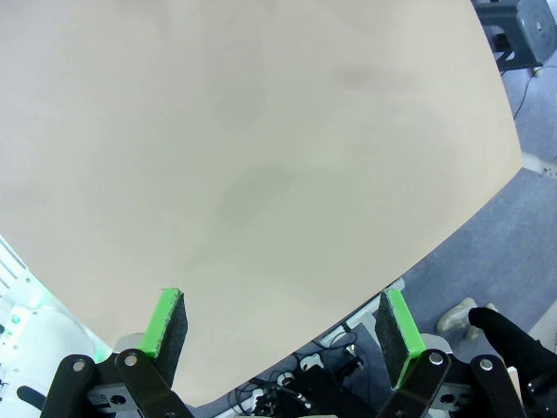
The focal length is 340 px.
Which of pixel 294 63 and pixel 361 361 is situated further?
pixel 361 361

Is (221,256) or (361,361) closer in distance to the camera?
(221,256)

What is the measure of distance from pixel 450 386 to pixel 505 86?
182.2 centimetres

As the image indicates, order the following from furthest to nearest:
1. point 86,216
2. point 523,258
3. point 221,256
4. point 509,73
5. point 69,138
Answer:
point 523,258 → point 509,73 → point 221,256 → point 86,216 → point 69,138

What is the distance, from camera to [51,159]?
0.911 ft

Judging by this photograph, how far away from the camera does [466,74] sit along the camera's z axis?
13.84 inches

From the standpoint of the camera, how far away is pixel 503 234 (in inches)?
65.90

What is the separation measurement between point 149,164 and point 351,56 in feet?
0.734

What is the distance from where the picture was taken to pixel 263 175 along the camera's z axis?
335 millimetres

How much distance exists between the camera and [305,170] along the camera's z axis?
0.344 m

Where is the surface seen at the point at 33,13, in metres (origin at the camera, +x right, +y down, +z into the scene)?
(-0.233, -0.185, 0.227)

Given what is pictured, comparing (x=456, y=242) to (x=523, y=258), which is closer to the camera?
(x=456, y=242)

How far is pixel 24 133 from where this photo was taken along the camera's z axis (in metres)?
0.262

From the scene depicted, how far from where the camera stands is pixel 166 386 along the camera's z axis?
0.077m

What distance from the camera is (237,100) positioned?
1.004ft

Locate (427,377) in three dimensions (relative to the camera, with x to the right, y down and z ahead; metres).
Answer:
(0.040, 0.045, 0.079)

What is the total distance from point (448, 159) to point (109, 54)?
1.271 ft

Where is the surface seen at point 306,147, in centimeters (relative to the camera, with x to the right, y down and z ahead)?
(2.7, -6.1, 33.7)

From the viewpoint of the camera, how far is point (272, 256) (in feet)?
1.199

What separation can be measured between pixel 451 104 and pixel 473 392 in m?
0.362

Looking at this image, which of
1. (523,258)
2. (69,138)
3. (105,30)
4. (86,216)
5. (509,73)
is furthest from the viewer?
(523,258)

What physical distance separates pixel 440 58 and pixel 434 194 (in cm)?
16.5

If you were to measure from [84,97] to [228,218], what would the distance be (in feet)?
0.603
